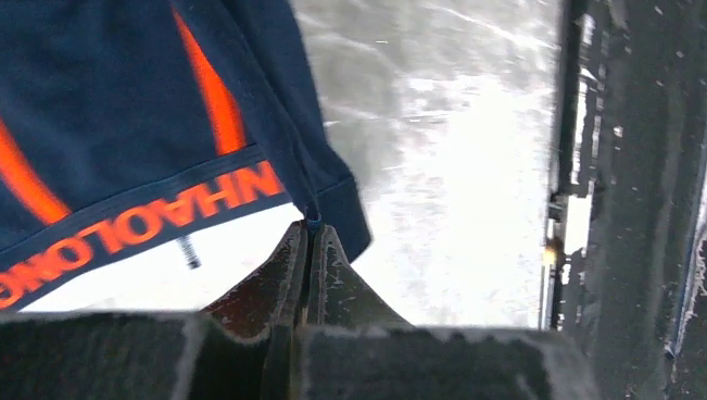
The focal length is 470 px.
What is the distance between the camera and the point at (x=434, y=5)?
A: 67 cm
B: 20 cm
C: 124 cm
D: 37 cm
B
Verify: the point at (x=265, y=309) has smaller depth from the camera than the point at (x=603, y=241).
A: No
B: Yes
B
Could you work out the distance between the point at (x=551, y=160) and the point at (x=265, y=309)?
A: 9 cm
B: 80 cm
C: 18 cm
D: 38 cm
C
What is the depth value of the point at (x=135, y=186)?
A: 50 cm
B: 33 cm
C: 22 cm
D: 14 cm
C
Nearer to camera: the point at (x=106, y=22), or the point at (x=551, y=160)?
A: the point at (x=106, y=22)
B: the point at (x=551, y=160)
A
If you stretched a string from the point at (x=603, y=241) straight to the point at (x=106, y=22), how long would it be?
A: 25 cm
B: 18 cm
A
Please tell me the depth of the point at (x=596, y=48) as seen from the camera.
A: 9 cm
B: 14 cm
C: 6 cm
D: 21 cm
D
